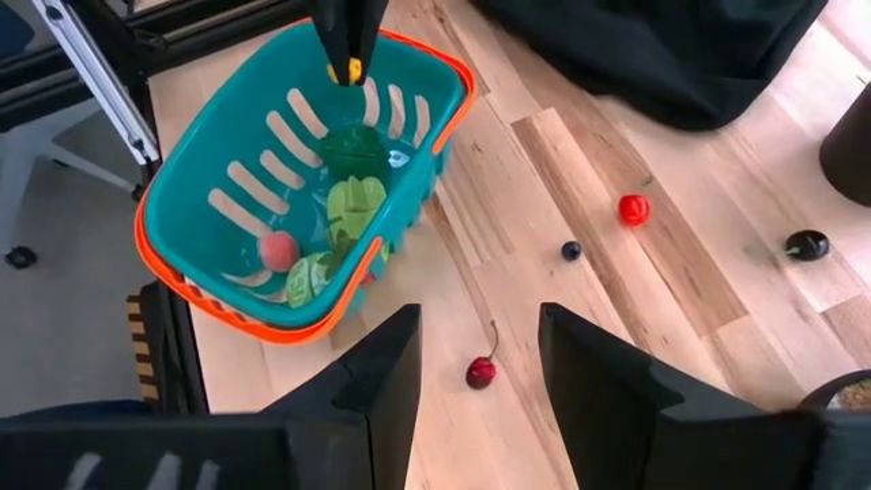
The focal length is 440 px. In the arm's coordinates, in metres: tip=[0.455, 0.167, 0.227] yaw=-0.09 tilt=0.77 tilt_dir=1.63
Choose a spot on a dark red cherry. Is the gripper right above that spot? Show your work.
Dark red cherry: pixel (479, 370)
Spot straight below the gripper: (501, 393)
Offset right in the picture ≈ -0.014 m
Offset up in the picture ≈ 0.015 m
Picture right, in the arm's axes = (cos(yaw), sin(yaw)) = (cos(-0.09), sin(-0.09)) = (0.996, -0.090)
Picture up, in the arm's axes = (-sin(yaw), cos(yaw)) = (0.090, 0.996)
Move = offset right · picture right + offset up · picture up = -0.014 · (0.996, -0.090) + 0.015 · (0.090, 0.996) = (-0.013, 0.016) m
New position = tip + move = (0.455, 0.167) + (-0.013, 0.016) = (0.442, 0.183) m
Distance to move = √((-0.013)² + 0.016²) = 0.021 m
Lined up (within 0.02 m)? 0.021 ≥ 0.02, so no
